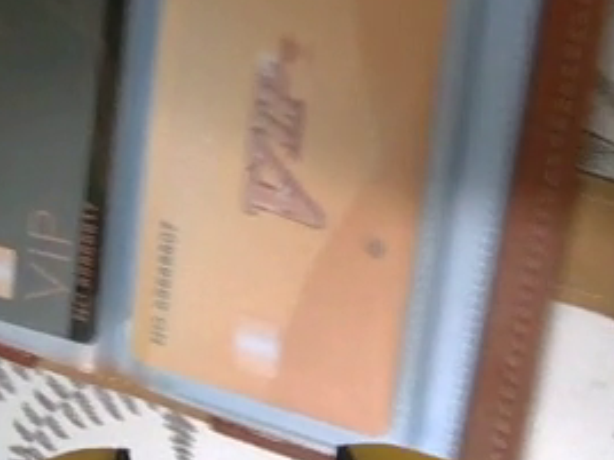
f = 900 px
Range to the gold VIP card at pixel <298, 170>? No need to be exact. About 161 mm from the camera.
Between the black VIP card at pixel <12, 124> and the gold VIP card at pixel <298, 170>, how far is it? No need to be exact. About 65 mm, straight-line.
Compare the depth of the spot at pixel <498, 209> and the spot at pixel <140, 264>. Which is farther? My answer is the spot at pixel <140, 264>.
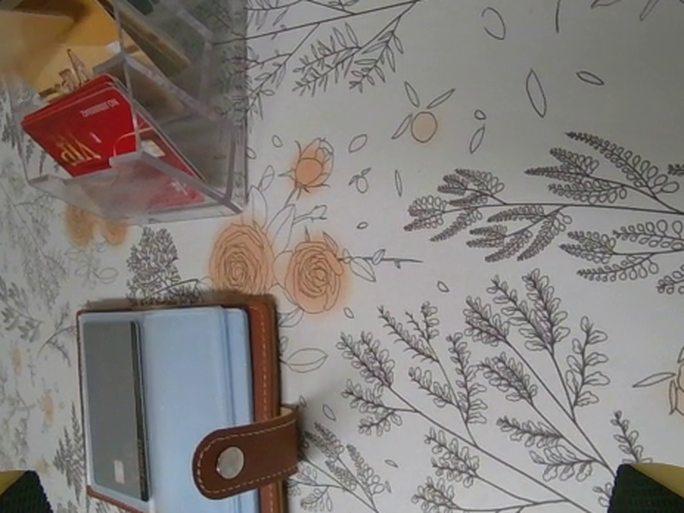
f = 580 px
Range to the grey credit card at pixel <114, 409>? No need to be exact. About 280 mm from the camera.
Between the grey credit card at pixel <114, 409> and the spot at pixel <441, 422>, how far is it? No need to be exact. About 181 mm, straight-line.
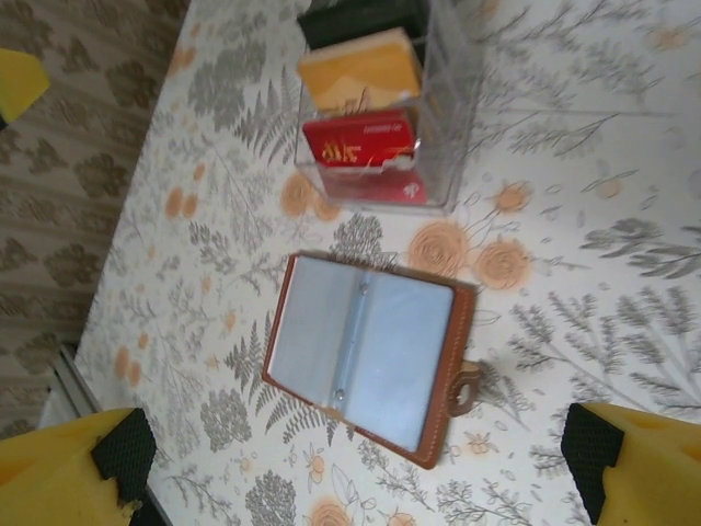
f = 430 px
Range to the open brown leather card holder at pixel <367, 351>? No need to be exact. About 271 mm from the camera.
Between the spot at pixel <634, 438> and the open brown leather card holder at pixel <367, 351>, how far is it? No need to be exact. About 205 mm, straight-line.
